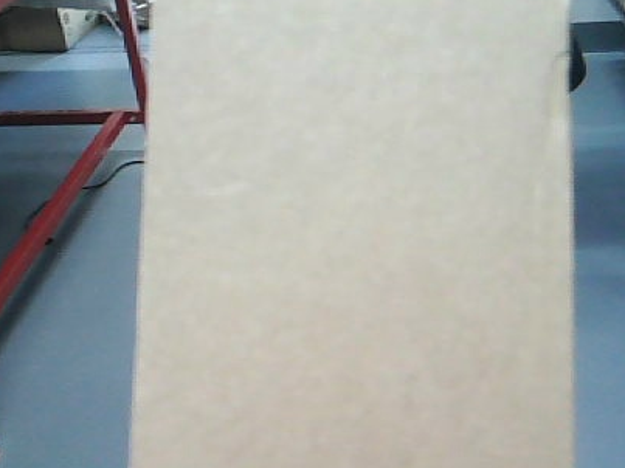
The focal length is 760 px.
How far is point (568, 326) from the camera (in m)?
0.08
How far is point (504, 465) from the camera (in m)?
0.08
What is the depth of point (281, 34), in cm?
8.3
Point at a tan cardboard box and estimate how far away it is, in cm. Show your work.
Pixel: (351, 341)
Opposite edges: (135, 357), (573, 357)
Size in pixels = 573 - 135 = 438 px
Actual size: about 4.7 cm
Depth = focal length * actual size / size in pixels = 760 * 4.7 / 438 = 8.2 cm
